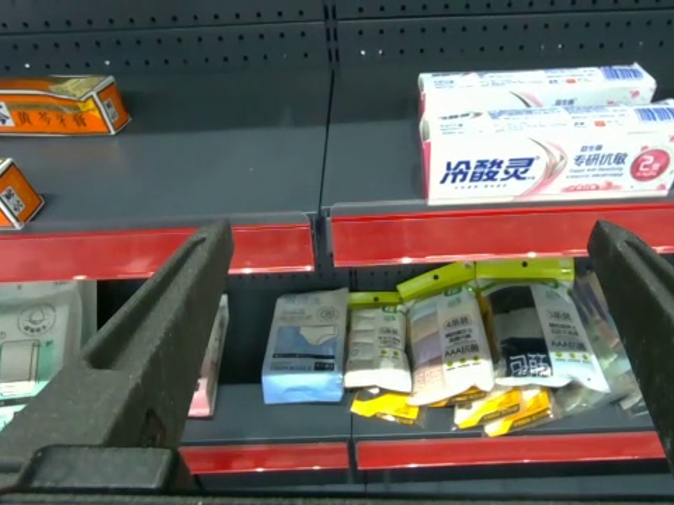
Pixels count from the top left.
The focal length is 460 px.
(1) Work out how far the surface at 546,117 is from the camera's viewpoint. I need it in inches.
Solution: 12.9
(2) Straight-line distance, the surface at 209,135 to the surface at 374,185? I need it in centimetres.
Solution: 18.5
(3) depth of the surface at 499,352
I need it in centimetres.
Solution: 63.8
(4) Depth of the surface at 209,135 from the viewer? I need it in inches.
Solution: 18.0
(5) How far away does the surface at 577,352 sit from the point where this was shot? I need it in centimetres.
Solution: 62.8
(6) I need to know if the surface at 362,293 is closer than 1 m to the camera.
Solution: Yep
